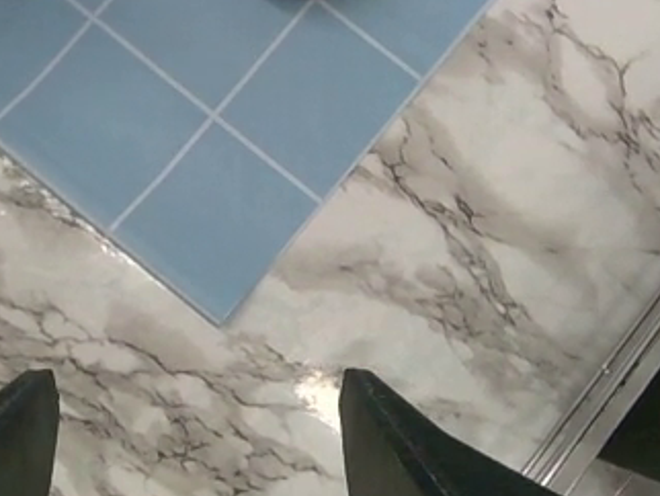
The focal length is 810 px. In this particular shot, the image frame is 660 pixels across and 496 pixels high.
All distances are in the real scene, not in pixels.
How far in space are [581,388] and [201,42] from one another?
0.261 m

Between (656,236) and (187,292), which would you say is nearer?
(187,292)

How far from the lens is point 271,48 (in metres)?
0.422

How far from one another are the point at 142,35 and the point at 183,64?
2.6cm

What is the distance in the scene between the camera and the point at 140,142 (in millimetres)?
406

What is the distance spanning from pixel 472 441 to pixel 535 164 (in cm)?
14.5

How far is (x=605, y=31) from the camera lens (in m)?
0.446

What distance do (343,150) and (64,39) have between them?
15.6cm

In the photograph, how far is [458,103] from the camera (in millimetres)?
431

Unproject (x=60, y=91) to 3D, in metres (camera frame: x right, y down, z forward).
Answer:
(-0.139, -0.081, 0.405)

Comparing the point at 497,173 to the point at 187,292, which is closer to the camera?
the point at 187,292

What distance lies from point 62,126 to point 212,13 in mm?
98

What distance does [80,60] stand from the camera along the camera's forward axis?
1.341ft

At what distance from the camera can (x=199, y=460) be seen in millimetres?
391

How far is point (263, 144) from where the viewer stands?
415mm

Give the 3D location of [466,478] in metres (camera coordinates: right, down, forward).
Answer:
(0.015, 0.026, 0.093)

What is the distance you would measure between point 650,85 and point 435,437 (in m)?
0.384

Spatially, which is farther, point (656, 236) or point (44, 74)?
point (656, 236)

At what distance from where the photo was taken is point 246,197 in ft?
1.344

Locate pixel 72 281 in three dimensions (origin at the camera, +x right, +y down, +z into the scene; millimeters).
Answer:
(-130, 17, 395)

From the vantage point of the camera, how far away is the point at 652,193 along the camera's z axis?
1.433 feet
